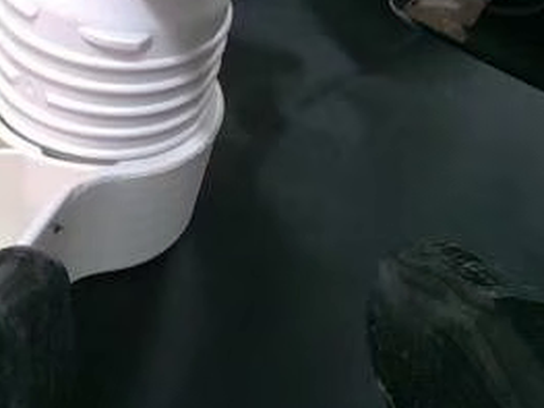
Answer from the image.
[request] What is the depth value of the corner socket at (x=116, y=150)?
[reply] approx. 18.1 centimetres
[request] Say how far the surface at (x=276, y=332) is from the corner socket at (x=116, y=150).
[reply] approx. 6.2 centimetres
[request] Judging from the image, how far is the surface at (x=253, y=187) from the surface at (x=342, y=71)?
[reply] approx. 6.7 centimetres
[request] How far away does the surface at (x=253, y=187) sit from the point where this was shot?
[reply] approx. 24.7 centimetres
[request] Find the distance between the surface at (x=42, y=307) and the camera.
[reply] approx. 8.6 centimetres
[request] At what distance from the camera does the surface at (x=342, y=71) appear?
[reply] approx. 29.3 centimetres
